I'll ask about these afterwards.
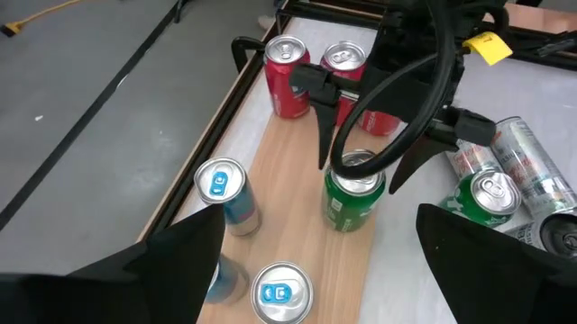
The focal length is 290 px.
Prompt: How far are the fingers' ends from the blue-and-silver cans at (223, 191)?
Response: 191 mm away.

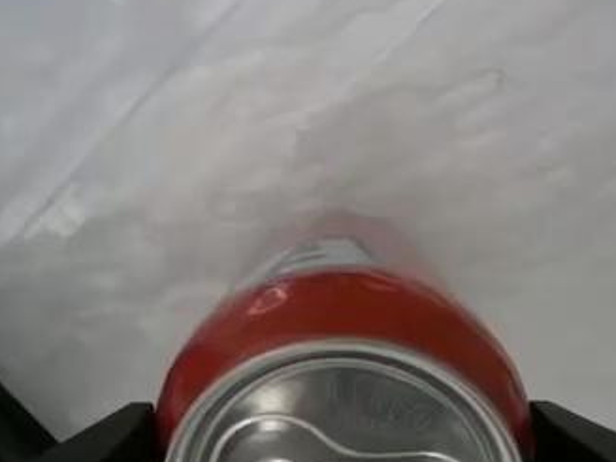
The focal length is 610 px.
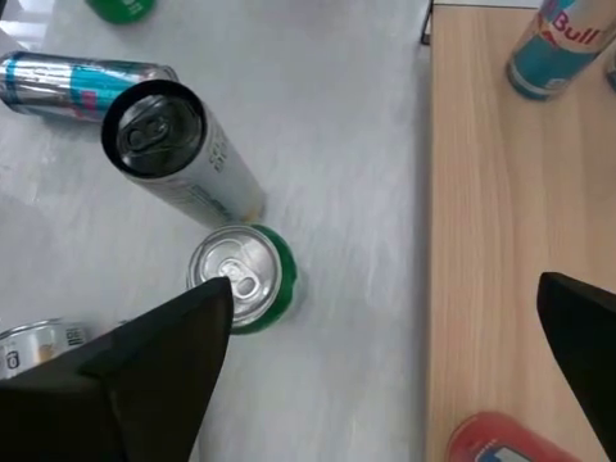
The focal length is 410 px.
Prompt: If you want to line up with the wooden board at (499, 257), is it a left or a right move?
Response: Right, judging by the image.

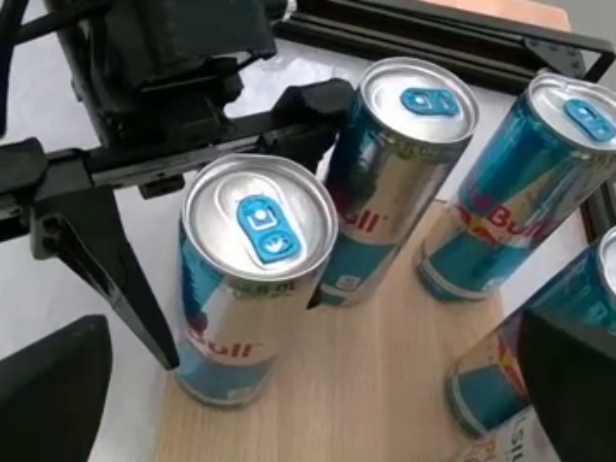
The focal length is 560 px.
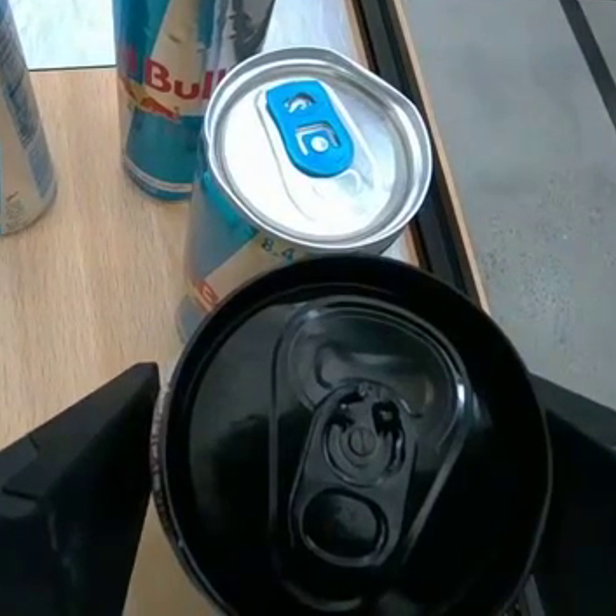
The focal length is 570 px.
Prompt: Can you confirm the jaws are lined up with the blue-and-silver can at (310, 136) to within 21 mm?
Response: No

